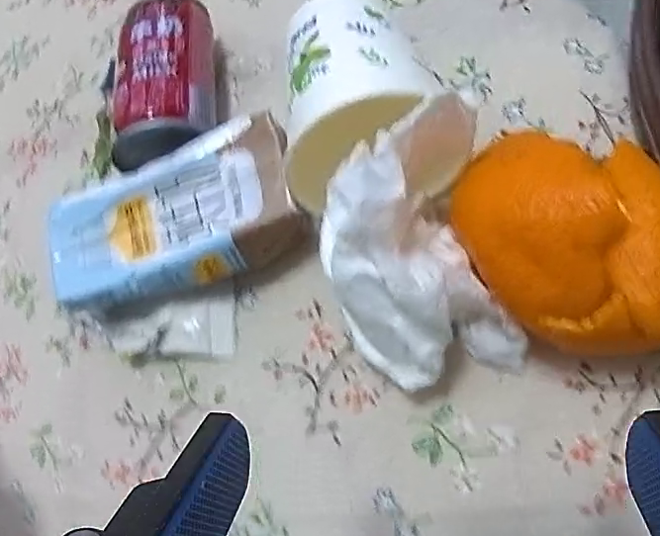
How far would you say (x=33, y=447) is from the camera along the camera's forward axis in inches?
11.25

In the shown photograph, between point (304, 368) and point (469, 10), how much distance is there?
188 millimetres

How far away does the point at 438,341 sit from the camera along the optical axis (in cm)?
19.9

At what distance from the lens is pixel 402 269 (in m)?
0.18

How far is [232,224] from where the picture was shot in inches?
9.48

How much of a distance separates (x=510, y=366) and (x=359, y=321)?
0.06 meters

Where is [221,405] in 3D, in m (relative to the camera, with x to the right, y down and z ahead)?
(-0.048, 0.059, 0.256)

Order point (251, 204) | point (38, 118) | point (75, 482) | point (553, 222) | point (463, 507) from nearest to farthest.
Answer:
point (553, 222), point (463, 507), point (251, 204), point (75, 482), point (38, 118)

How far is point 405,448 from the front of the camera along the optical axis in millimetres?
226

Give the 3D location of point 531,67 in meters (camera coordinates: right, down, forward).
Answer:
(0.090, -0.092, 0.257)

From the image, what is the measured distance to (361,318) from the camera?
0.687ft

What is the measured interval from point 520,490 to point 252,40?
25.8 cm

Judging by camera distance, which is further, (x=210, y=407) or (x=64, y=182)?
(x=64, y=182)

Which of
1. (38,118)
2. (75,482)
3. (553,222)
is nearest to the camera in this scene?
(553,222)

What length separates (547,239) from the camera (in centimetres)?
17.4

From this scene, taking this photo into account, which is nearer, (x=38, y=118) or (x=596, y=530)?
(x=596, y=530)

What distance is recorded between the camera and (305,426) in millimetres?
241

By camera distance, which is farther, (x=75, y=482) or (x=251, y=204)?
(x=75, y=482)

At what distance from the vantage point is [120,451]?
267 mm

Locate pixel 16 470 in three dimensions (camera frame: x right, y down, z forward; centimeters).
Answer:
(-17.3, 10.6, 28.6)

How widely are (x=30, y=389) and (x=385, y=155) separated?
0.23m

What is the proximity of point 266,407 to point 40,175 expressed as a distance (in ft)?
0.69

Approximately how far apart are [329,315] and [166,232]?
76mm
